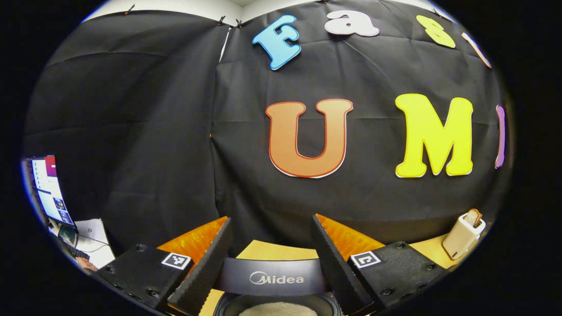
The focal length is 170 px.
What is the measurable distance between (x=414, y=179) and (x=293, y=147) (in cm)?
41.4

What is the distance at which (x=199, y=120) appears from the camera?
627mm

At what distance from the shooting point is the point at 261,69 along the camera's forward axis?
59.5cm

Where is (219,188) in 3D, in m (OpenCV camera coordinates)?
(-0.264, 0.154, 0.664)

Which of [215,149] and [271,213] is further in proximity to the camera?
[215,149]

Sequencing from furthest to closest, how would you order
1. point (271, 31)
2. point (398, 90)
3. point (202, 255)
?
1. point (271, 31)
2. point (398, 90)
3. point (202, 255)

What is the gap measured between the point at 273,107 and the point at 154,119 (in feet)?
1.648

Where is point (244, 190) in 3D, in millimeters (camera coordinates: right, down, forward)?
(-142, 149, 628)

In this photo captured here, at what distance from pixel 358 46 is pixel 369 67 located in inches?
4.14

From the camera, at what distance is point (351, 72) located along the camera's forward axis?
429mm

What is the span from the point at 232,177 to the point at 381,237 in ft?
2.097

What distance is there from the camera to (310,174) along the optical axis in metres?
0.509

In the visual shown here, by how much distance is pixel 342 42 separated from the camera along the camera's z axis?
1.365 ft

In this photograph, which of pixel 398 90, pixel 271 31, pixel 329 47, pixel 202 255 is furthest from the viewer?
pixel 271 31

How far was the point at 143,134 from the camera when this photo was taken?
49.5 centimetres

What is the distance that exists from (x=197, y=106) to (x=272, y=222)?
2.082 ft

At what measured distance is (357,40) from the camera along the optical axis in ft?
1.252

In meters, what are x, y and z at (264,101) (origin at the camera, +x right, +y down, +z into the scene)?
(-0.064, -0.244, 0.587)

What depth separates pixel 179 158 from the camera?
58.6cm

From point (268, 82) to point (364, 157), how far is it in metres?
0.476

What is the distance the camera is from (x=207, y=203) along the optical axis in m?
0.646

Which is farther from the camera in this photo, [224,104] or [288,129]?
[224,104]
